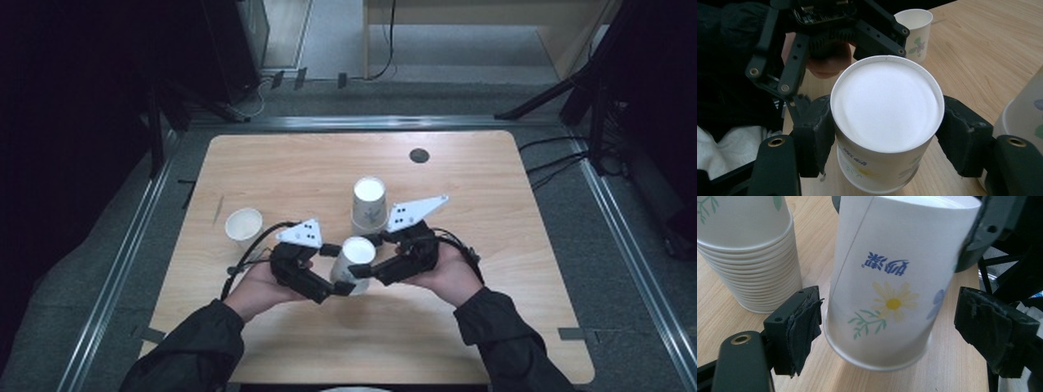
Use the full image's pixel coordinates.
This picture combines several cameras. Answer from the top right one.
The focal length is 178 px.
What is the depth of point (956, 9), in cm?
44.4
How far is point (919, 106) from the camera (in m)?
0.085
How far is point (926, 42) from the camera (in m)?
0.314
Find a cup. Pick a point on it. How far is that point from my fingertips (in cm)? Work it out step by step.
Where the fingertips would meet: pixel (883, 108), depth ≈ 11.2 cm
Cup: pixel (886, 106), depth ≈ 8.6 cm
Forward = object depth - fingertip depth = 8.6 - 11.2 = -2.6 cm
Right of the fingertips ≈ -0.1 cm
Down from the fingertips ≈ -0.2 cm
Total distance = √(forward² + right² + down²) = √((-2.6)² + (-0.1)² + (-0.2)²) = 2.6 cm
